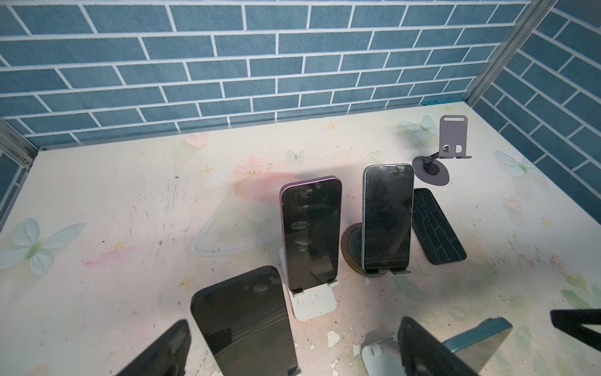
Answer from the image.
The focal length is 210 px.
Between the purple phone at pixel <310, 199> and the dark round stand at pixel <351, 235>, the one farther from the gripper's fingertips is the dark round stand.
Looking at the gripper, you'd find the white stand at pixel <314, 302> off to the right in this shot.
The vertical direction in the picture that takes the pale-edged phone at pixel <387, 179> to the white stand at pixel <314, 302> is down.
